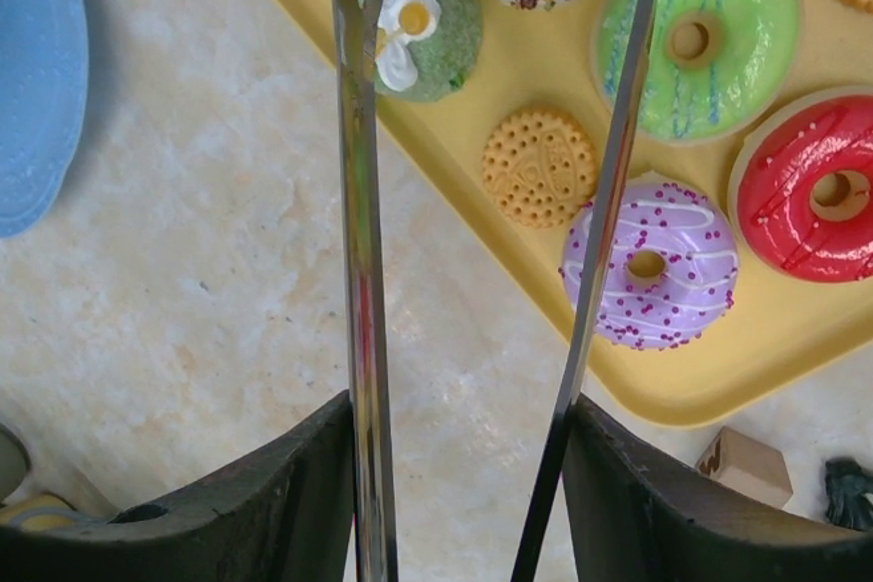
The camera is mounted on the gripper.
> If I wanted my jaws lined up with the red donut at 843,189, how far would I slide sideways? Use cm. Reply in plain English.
Should be 14 cm to the right.
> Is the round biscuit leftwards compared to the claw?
No
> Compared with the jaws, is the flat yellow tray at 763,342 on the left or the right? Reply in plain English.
Right!
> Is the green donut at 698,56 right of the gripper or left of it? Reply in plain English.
Should be right.
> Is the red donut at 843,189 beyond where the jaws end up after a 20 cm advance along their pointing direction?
No
